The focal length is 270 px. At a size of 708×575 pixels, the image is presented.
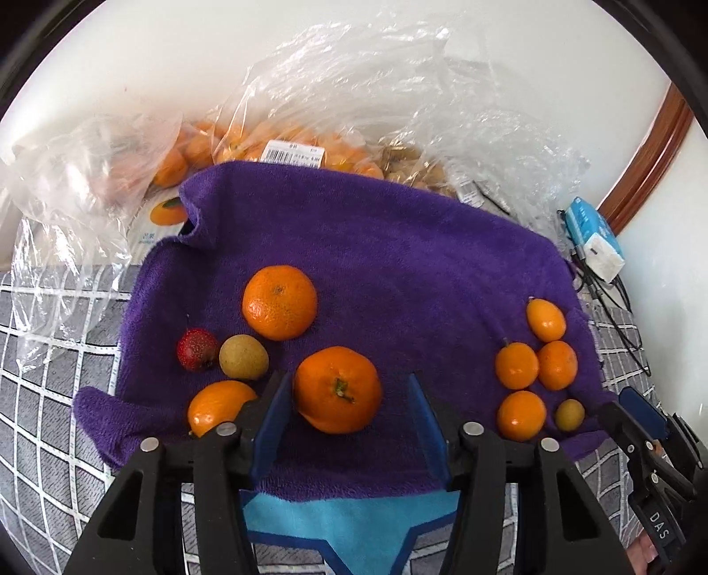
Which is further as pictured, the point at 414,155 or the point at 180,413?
the point at 414,155

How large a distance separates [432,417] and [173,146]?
281mm

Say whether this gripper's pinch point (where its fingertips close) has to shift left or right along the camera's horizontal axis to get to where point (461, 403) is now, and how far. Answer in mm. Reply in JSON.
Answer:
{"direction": "right", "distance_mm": 70}

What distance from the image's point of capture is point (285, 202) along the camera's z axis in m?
0.191

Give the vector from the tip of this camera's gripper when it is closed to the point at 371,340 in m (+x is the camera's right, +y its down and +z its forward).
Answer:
(0.013, -0.015, 0.032)

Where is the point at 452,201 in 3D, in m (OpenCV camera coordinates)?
(0.088, -0.091, 0.209)

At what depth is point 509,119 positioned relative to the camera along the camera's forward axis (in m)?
0.211

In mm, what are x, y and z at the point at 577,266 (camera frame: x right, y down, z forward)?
(331, -59, 290)

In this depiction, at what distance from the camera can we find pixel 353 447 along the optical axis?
129 mm

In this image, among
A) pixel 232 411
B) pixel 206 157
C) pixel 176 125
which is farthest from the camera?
pixel 206 157

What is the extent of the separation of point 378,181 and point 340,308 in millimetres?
108

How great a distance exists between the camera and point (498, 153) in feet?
0.809

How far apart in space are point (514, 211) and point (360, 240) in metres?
0.180

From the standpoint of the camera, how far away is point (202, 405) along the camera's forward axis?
10.0cm

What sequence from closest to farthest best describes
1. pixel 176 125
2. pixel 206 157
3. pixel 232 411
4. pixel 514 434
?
1. pixel 232 411
2. pixel 514 434
3. pixel 176 125
4. pixel 206 157

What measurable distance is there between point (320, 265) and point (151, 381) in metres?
0.128

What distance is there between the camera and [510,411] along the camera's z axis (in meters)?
0.137

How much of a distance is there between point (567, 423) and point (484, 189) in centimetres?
22.9

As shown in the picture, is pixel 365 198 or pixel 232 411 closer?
pixel 232 411

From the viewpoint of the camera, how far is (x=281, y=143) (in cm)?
21.0

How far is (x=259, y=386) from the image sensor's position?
13.3 centimetres

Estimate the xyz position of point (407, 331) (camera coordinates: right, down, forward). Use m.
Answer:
(0.037, 0.015, 0.171)

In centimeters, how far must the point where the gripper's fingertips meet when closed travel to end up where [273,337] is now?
4.5

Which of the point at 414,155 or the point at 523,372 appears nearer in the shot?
the point at 523,372

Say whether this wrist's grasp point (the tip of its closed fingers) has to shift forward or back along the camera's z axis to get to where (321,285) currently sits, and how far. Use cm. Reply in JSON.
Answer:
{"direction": "forward", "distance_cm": 4.5}

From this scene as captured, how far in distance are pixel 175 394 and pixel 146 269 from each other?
0.224 ft

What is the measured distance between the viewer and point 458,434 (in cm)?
7.3
